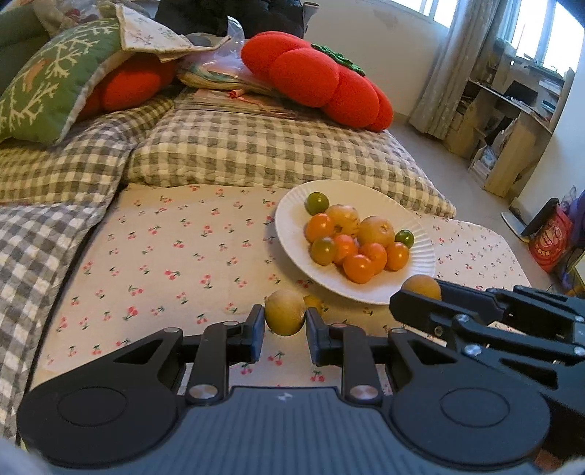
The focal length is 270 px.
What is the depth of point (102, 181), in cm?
31.2
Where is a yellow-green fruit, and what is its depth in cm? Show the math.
Location: (285, 312)
Edge pixels: (284, 289), (286, 336)
Apparent span = sqrt((286 - 284)^2 + (336 - 289)^2) = 47 px
Real span: about 2.7 cm
Depth = focal length * real span / apparent span = 270 * 2.7 / 47 = 15.5 cm
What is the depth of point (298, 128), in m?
0.451
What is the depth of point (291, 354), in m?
0.253
